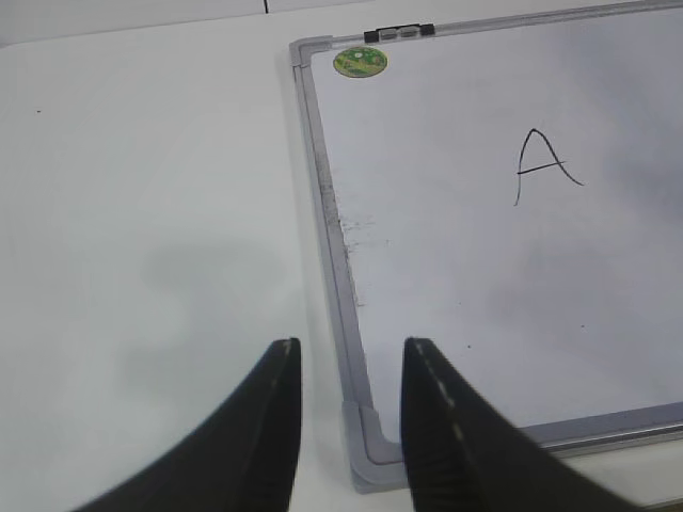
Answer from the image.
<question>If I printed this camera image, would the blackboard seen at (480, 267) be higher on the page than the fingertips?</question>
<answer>Yes</answer>
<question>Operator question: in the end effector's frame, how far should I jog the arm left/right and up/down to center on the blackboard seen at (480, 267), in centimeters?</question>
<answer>Right 9.5 cm / down 8.1 cm</answer>
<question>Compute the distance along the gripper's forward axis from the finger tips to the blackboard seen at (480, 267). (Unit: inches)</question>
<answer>9.5 in</answer>
